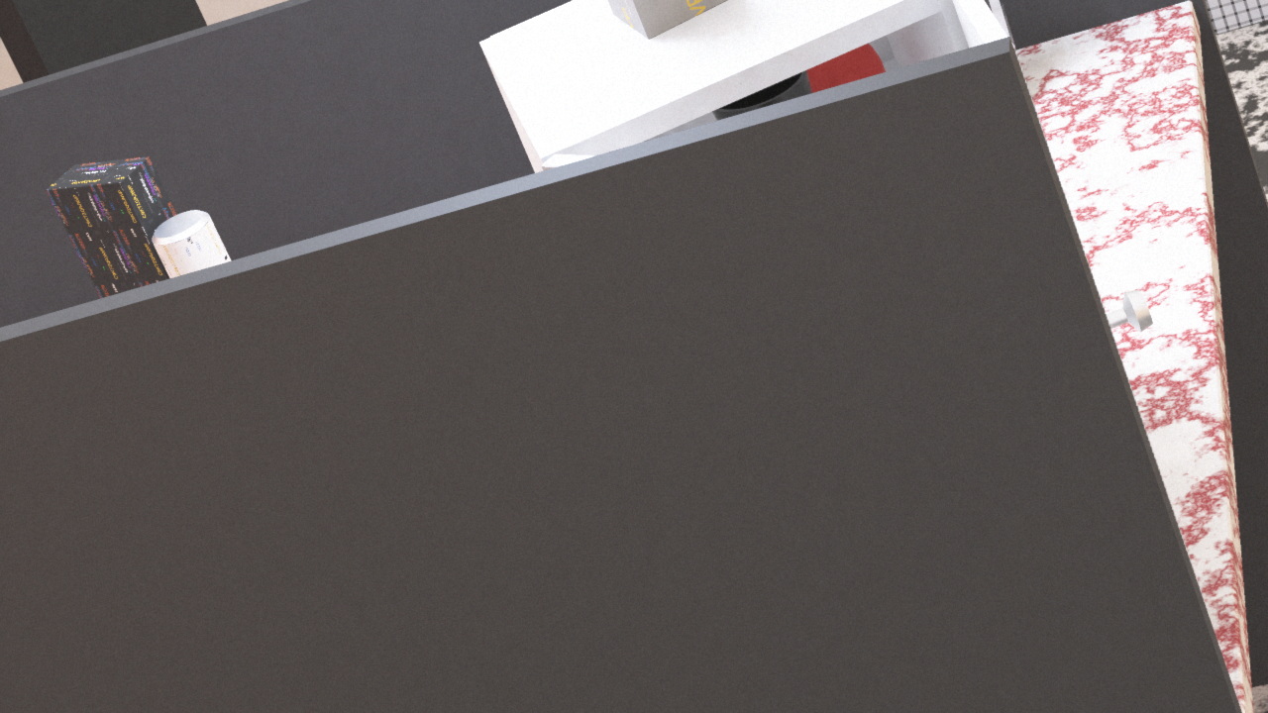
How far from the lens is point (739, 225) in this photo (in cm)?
175.5

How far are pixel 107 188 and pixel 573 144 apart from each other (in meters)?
0.804

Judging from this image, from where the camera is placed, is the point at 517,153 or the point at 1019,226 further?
the point at 517,153

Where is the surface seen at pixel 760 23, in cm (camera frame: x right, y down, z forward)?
(8.2, -21.8, 208.8)

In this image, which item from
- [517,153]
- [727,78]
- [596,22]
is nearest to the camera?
[727,78]

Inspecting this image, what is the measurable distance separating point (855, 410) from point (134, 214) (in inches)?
42.48

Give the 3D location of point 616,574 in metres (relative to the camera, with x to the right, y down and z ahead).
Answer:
(-0.010, 0.128, 1.881)

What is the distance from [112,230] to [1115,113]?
0.877 metres

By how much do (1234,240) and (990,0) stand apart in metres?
0.395

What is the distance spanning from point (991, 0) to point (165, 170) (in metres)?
0.854

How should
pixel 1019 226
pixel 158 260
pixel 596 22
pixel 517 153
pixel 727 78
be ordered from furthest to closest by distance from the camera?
pixel 517 153 > pixel 158 260 > pixel 596 22 > pixel 727 78 > pixel 1019 226

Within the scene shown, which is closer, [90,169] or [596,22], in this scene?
[596,22]

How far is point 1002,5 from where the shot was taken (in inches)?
112.00

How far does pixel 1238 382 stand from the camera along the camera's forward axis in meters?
3.135

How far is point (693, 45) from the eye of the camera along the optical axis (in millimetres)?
2098

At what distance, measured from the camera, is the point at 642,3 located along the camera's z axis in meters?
2.124

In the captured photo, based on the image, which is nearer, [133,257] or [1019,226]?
[1019,226]

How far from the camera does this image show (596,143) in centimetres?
202.9

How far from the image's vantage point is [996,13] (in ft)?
9.333

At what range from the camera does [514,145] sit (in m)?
3.101

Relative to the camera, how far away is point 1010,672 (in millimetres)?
1882

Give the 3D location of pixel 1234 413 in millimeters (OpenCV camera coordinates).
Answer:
(593, 56, 3153)

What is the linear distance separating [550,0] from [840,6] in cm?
98.6
